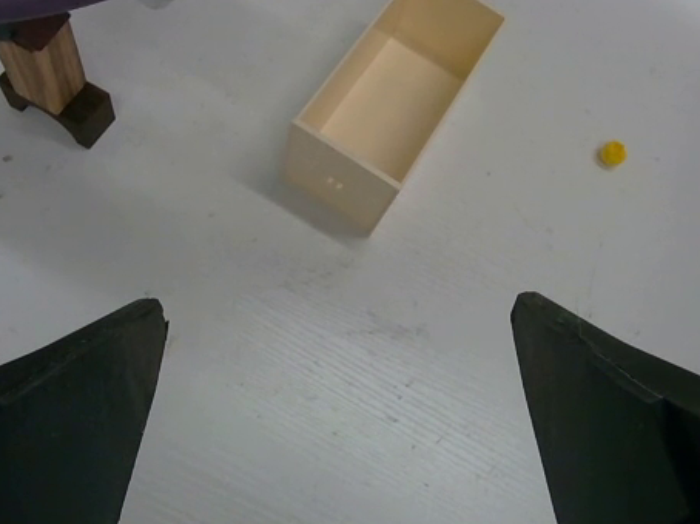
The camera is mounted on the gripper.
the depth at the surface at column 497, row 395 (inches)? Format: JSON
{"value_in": 15.5}
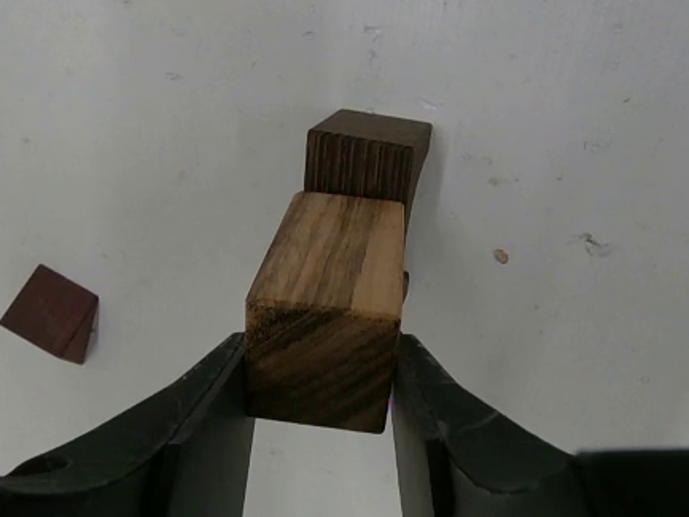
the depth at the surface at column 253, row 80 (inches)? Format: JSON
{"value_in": 7.7}
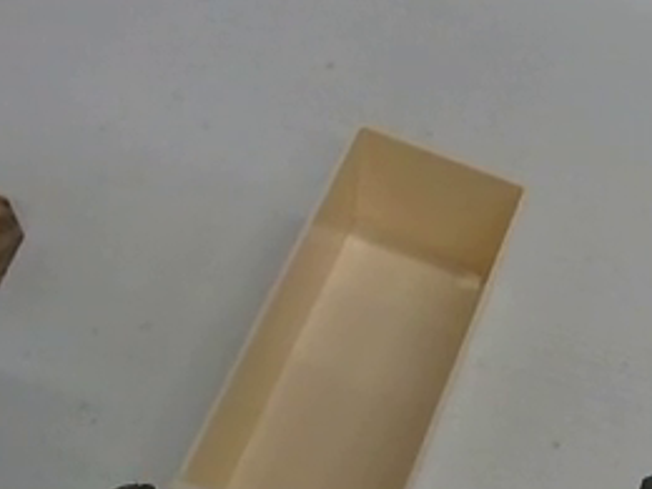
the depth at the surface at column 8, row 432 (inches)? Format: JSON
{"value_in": 16.0}
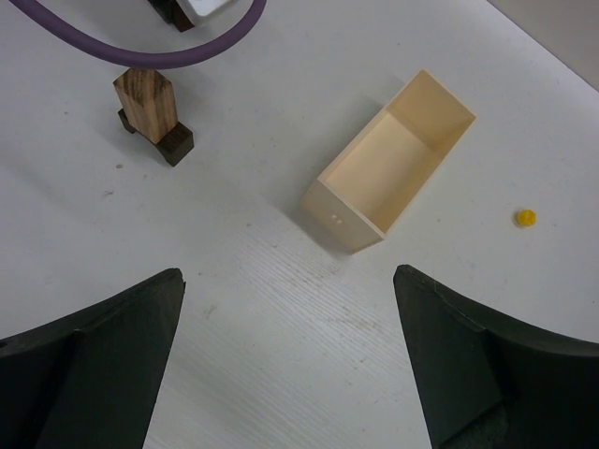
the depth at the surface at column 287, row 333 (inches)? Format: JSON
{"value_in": 13.1}
